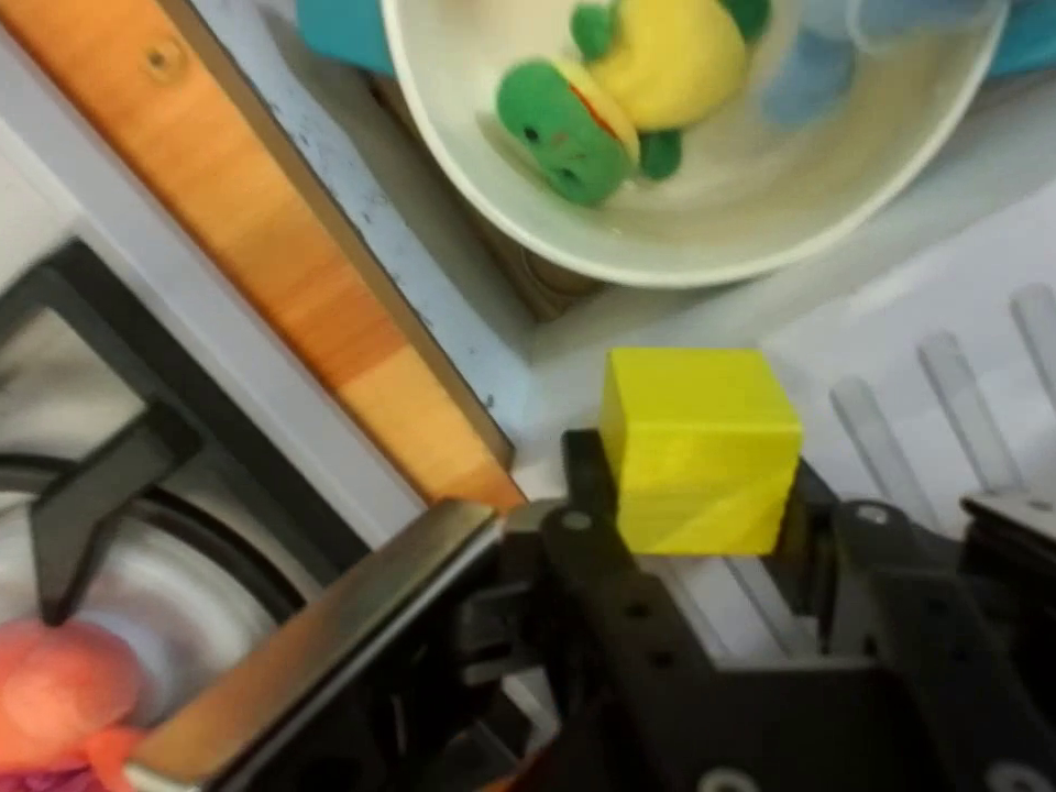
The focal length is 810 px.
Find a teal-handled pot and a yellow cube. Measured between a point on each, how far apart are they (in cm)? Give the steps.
Teal-handled pot: at (684, 274), depth ≈ 18.1 cm
Yellow cube: at (703, 457), depth ≈ 13.9 cm
Difference in the image plane ≈ 3.8 cm
Depth difference = 18.1 − 13.9 = 4.2 cm
Straight-line distance = √(difference in the image plane² + depth difference²) = √(3.8² + 4.2²) = 5.7 cm
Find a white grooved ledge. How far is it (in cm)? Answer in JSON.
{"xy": [1008, 369], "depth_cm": 15.7}
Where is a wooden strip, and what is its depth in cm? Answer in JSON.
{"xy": [373, 356], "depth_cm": 16.5}
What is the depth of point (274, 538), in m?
0.156
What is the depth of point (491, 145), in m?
0.199
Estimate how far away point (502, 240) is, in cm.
23.8
